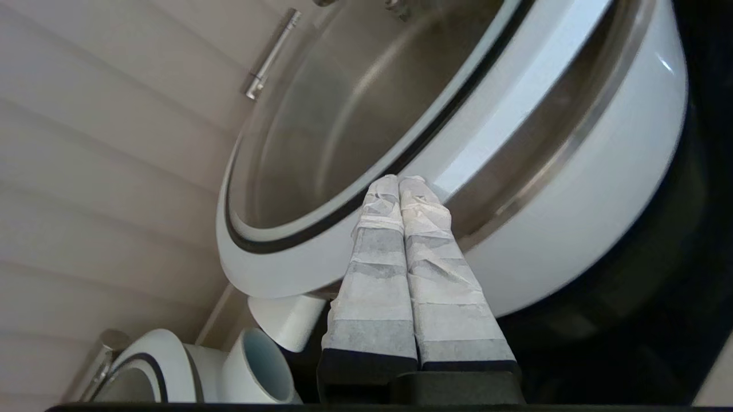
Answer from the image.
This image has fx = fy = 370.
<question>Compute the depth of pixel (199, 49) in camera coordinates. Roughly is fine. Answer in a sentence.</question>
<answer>The depth is 0.41 m.</answer>
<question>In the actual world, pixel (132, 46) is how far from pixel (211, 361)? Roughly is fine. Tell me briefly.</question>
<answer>0.32 m</answer>
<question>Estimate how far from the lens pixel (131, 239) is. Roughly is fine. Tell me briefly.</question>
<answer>About 0.44 m.</answer>
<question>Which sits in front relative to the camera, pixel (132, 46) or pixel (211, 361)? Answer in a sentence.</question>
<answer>Pretty sure it's pixel (211, 361).</answer>
